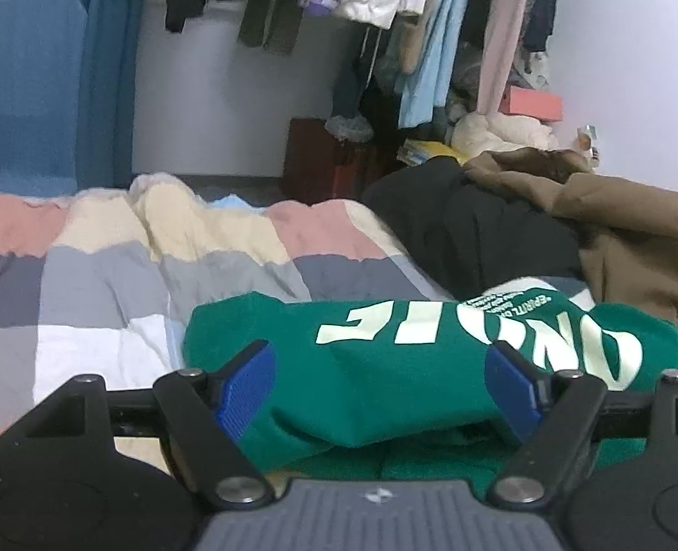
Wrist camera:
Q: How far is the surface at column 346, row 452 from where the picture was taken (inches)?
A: Somewhere near 16.8 in.
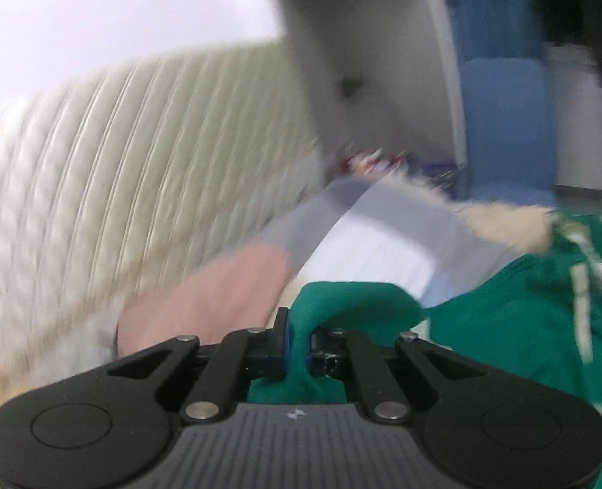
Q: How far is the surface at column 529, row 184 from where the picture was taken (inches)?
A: Somewhere near 44.4 in.
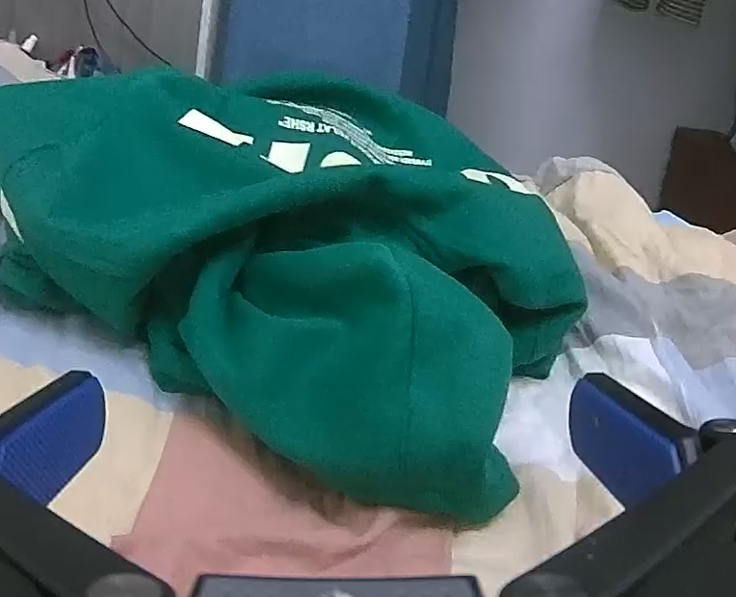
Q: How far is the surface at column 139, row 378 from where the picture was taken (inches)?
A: Somewhere near 22.7 in.
